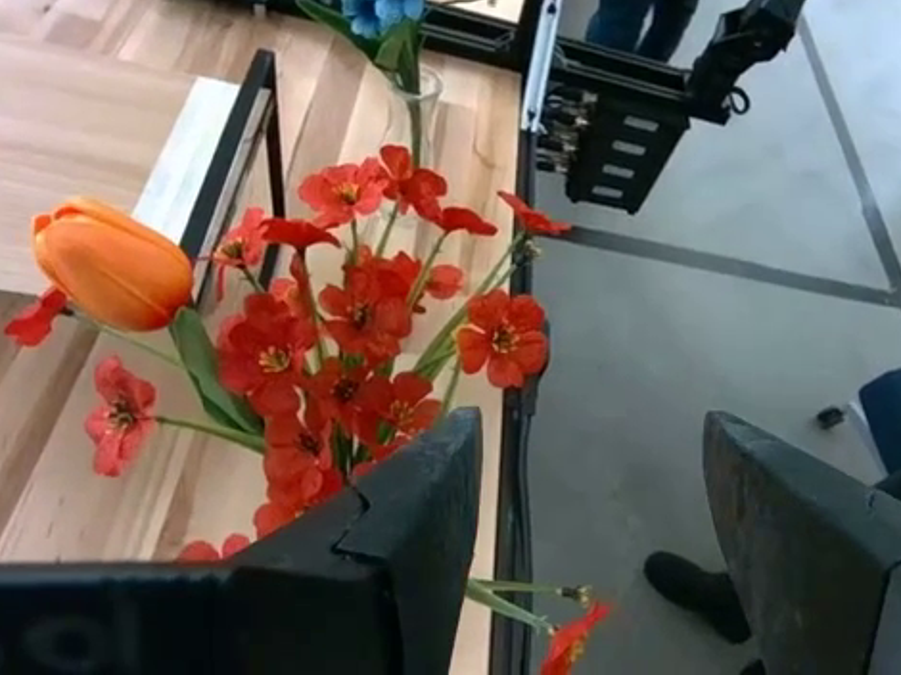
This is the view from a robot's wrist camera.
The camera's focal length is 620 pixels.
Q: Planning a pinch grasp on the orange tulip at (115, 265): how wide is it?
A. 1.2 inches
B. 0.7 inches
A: A
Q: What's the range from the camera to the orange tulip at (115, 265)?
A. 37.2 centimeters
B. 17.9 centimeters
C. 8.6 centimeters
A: B
